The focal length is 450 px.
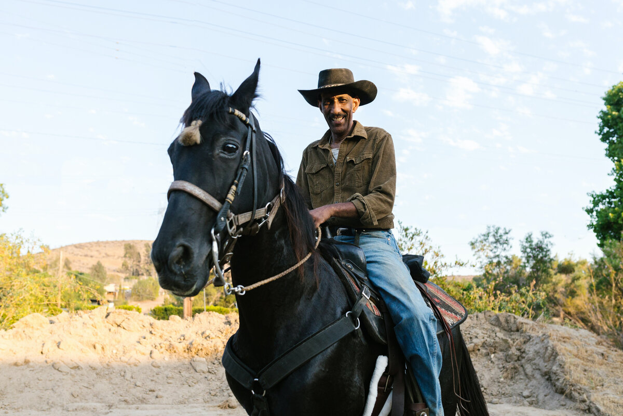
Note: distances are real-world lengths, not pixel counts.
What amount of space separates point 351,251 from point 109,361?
27.8 ft

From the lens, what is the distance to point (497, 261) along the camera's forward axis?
79.1 feet

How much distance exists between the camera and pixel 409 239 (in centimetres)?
1127

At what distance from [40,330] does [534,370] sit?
413 inches

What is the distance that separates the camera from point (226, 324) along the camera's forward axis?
1115 cm

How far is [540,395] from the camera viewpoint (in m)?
8.24

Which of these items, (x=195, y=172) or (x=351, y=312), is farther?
(x=351, y=312)

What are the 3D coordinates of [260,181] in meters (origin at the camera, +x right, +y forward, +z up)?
(-0.25, 2.24, 0.13)

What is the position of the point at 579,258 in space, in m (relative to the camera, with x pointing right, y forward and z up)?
(15.34, 25.62, -2.87)

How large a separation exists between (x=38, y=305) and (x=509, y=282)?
18762 millimetres

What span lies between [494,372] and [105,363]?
26.5ft

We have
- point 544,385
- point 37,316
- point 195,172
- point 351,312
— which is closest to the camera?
point 195,172

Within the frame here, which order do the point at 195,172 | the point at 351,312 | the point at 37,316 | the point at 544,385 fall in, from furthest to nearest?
the point at 37,316 → the point at 544,385 → the point at 351,312 → the point at 195,172

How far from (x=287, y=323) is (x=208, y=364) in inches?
322

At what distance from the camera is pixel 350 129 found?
356cm

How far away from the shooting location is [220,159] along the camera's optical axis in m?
2.04

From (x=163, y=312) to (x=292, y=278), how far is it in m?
20.8

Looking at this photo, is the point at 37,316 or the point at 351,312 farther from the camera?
the point at 37,316

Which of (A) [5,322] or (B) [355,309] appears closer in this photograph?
(B) [355,309]

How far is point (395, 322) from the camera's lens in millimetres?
2867

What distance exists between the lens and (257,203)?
221 cm

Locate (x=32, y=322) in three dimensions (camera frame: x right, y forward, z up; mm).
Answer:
(-6372, 10227, -2602)

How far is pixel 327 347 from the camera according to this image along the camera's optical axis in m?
2.39
